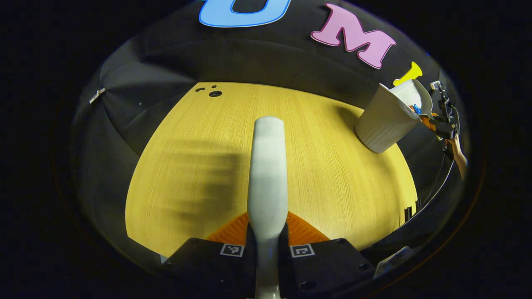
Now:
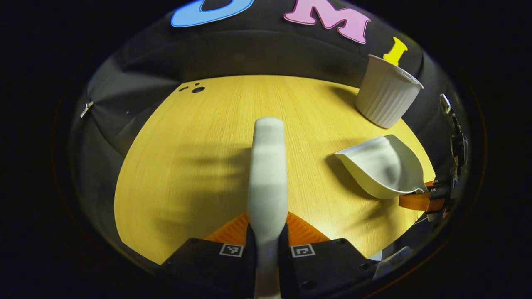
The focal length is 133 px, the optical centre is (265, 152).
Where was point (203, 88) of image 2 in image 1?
[220, 92]
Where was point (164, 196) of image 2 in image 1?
[186, 193]
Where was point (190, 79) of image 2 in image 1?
[208, 79]
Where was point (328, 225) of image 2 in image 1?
[315, 225]
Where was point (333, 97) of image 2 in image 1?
[337, 119]
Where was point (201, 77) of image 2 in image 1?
[219, 79]
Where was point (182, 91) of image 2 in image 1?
[199, 91]
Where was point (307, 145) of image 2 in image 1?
[308, 163]
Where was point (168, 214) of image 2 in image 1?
[189, 209]
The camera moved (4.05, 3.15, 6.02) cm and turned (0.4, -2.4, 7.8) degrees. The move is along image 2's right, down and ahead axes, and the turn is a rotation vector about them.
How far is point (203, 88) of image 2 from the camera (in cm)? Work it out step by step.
Same point in image 1: (220, 92)
Lens distortion: too large to triangulate
Estimated depth: about 40.7 cm
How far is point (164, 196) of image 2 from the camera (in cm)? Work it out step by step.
Same point in image 1: (186, 193)
Lens distortion: too large to triangulate
Estimated depth: about 17.6 cm
